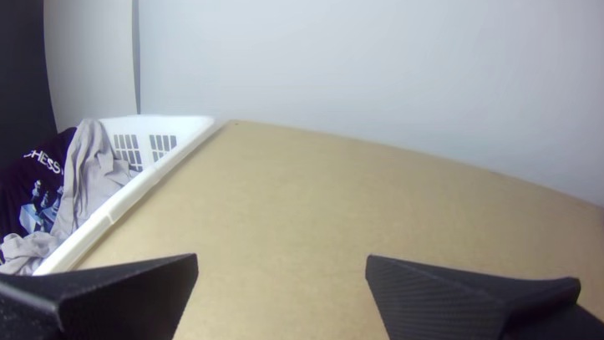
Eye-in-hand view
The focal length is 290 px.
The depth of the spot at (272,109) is 70.5 centimeters.
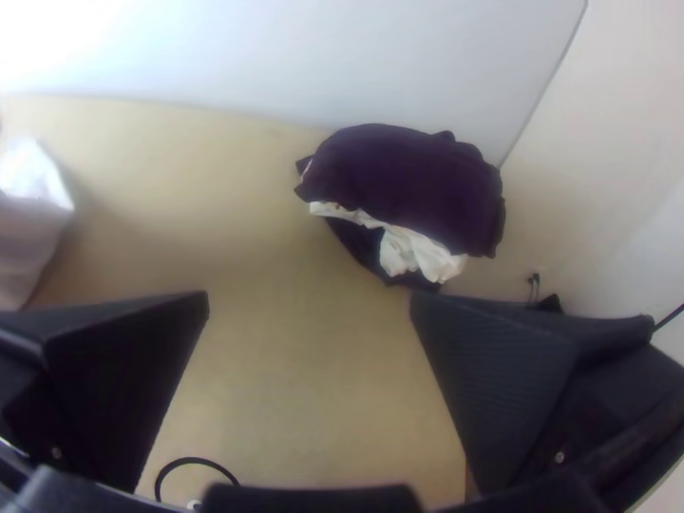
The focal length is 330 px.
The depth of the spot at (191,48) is 55.5 centimeters.
